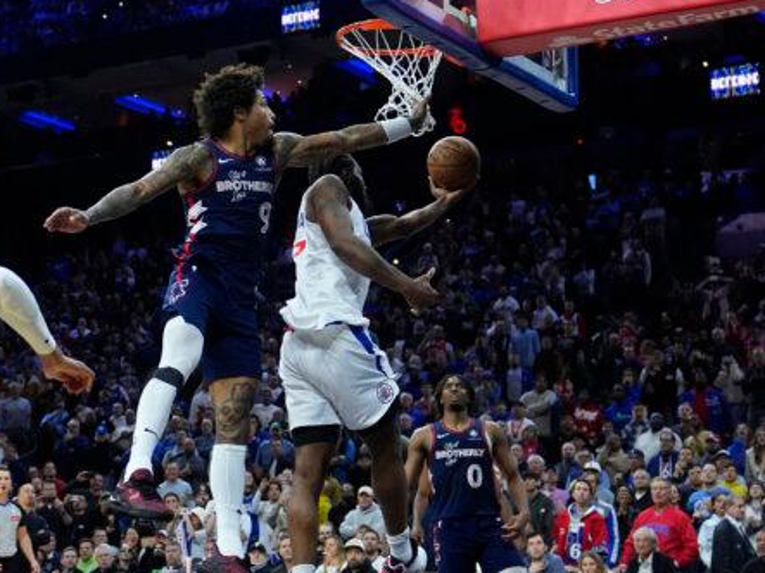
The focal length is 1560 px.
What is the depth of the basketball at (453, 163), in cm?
807.8
